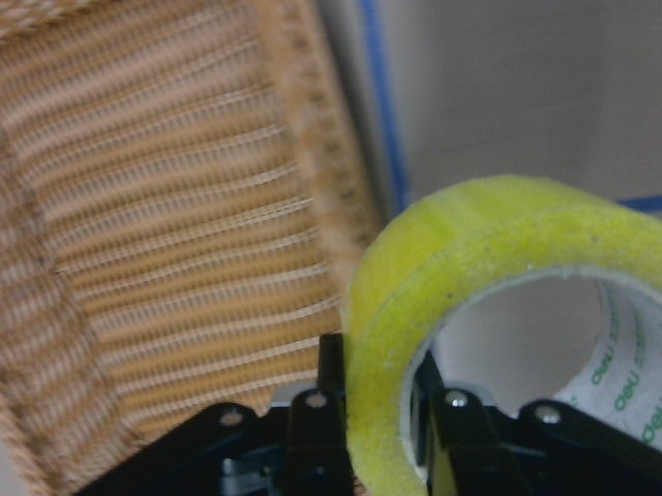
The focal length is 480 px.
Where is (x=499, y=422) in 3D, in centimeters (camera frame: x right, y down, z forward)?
(3.6, 4.0, 11.0)

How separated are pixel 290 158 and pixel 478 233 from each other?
0.611 feet

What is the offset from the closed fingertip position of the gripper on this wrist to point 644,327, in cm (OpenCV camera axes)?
(9.1, -1.1, 0.3)

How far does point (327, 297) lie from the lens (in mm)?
297

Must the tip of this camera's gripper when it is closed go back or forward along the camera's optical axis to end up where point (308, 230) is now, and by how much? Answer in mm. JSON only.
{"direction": "forward", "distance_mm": 133}

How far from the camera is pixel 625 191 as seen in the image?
27.5cm

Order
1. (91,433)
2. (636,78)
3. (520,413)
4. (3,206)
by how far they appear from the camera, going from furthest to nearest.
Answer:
(91,433) → (3,206) → (636,78) → (520,413)

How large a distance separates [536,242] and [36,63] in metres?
0.30

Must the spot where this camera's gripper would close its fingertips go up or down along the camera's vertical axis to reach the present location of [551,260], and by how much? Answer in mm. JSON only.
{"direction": "up", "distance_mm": 35}

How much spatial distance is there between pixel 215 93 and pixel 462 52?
14.0 cm

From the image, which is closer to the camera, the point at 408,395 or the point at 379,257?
the point at 408,395

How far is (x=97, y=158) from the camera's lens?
0.962ft

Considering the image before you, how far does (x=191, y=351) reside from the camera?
320 millimetres

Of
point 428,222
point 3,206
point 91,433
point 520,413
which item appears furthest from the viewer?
point 91,433

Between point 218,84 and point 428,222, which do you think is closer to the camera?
point 428,222

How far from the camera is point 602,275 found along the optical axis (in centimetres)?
11.5

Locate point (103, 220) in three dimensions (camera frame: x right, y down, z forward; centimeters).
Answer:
(-14.8, -1.6, 30.3)

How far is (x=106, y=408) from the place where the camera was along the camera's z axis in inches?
13.16

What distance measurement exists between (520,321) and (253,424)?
235mm

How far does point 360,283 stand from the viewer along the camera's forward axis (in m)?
0.15

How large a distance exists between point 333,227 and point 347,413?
0.522ft

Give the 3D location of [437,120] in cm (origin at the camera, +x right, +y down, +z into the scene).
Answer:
(5.5, -7.1, 27.4)

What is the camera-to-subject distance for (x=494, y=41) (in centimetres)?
26.1

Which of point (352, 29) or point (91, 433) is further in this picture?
point (91, 433)

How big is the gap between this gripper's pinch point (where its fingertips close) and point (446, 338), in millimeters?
159

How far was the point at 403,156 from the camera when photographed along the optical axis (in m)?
0.28

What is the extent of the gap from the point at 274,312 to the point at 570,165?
7.68 inches
